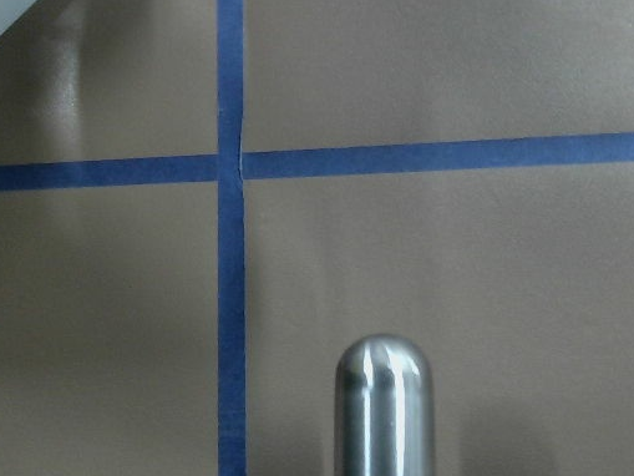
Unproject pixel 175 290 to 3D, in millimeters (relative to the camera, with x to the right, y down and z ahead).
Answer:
(-50, 19, 206)

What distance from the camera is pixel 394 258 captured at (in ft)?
0.64

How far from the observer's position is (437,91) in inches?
7.83

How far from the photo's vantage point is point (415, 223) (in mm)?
195

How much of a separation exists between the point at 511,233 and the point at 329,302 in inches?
2.56

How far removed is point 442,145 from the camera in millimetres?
197

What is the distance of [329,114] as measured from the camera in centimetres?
20.4

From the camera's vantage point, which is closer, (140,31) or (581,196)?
(581,196)

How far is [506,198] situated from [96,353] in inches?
5.98

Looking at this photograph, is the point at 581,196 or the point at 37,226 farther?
the point at 37,226

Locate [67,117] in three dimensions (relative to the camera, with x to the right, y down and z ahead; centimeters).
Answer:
(-9.2, -4.4, 21.9)

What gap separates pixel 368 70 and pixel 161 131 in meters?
0.08

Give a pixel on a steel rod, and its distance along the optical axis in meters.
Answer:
[384, 446], 0.155 meters

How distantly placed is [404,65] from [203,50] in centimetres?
7.3

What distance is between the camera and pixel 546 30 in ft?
0.64

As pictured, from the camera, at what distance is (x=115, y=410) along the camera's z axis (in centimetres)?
20.5

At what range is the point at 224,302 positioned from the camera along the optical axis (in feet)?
0.67
